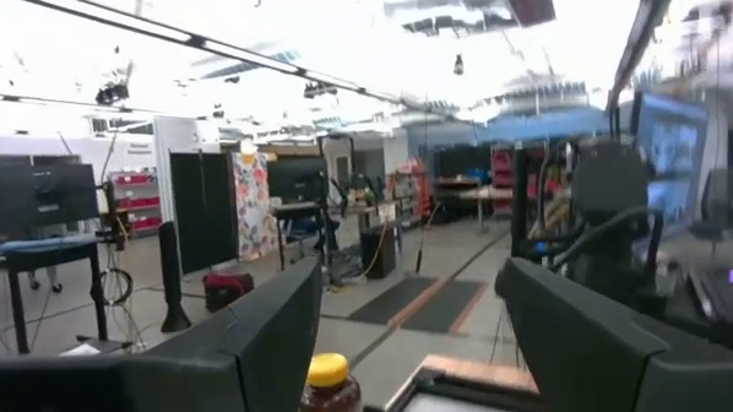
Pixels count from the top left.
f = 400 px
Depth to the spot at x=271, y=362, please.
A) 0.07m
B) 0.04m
A) 0.07m
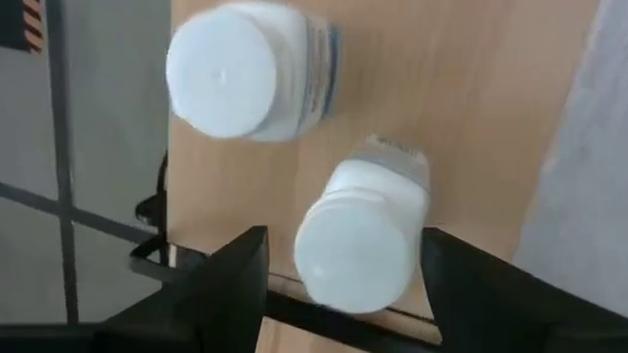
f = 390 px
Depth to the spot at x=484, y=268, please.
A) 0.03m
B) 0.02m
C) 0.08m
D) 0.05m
C) 0.08m
